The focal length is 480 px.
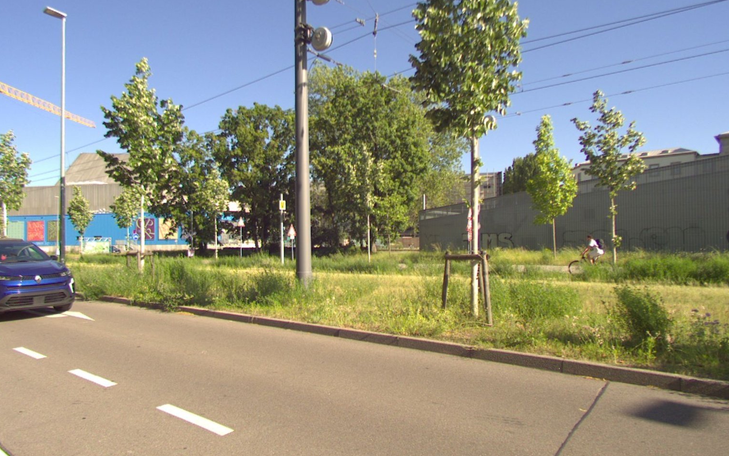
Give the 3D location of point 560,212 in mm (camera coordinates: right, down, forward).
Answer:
(11956, -915, 30733)

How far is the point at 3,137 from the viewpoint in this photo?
19.6 meters

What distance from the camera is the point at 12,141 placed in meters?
19.7

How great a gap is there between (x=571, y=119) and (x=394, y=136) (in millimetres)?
26122

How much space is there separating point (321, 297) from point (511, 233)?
3220 cm

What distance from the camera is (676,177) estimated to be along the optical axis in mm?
32740

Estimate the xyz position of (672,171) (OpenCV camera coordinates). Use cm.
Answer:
(1971, -352, 3281)

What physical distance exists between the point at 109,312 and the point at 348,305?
5.00 meters

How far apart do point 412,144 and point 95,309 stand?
114ft

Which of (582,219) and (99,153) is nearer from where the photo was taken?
(99,153)

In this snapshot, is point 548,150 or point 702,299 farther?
point 548,150

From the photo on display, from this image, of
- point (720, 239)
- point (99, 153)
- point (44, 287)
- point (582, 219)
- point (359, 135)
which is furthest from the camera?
point (359, 135)

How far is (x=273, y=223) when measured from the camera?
4655 centimetres

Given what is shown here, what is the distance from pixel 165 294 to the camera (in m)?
11.0

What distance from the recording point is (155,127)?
13146mm

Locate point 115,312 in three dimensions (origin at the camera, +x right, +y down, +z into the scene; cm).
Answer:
(-524, 173, 963)

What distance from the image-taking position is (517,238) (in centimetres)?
3915

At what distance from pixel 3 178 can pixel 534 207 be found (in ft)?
113

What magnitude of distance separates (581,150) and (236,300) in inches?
538

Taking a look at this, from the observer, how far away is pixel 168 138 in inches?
517

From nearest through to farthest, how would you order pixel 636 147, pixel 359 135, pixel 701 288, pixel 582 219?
pixel 701 288 → pixel 636 147 → pixel 582 219 → pixel 359 135

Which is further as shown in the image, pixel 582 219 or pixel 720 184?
pixel 582 219

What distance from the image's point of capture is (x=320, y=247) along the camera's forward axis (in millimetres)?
49109
